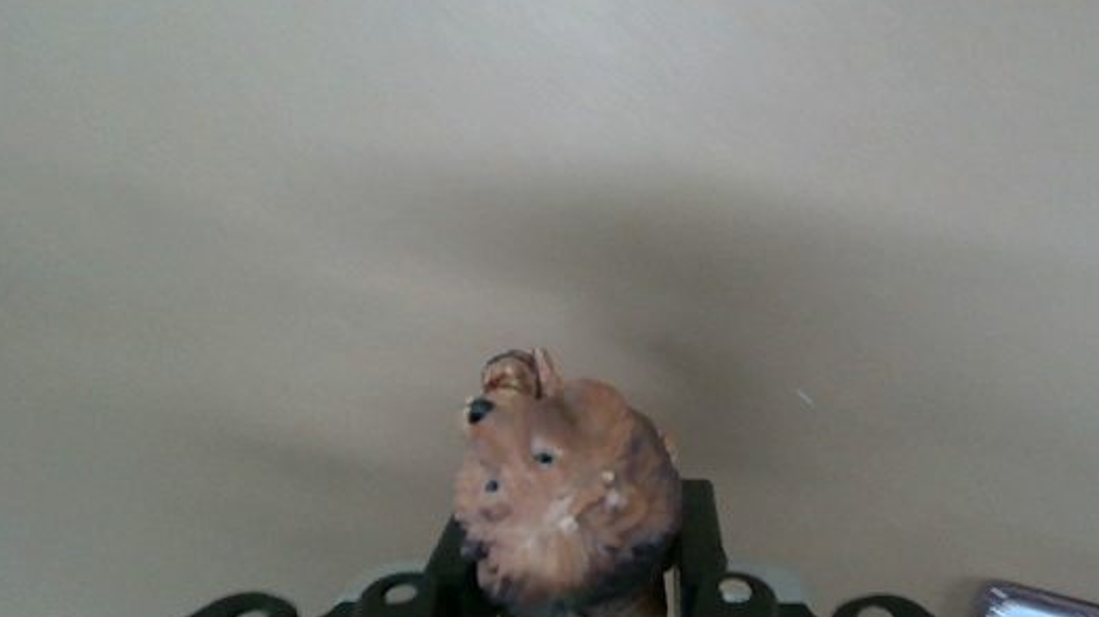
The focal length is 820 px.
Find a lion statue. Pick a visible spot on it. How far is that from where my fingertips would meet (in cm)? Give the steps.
Where the fingertips would meet: at (586, 528), depth ~ 16.4 cm
Lion statue: at (565, 493), depth ~ 11.2 cm
Ahead = object depth - fingertip depth = 11.2 - 16.4 = -5.2 cm
Right of the fingertips ~ 0.0 cm
Down from the fingertips ~ -2.5 cm
Straight-line distance = sqrt(ahead**2 + right**2 + down**2) = sqrt((-5.2)**2 + 0.0**2 + (-2.5)**2) = 5.8 cm
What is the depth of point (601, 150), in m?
0.271
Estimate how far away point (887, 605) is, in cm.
10.9
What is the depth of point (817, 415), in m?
0.285
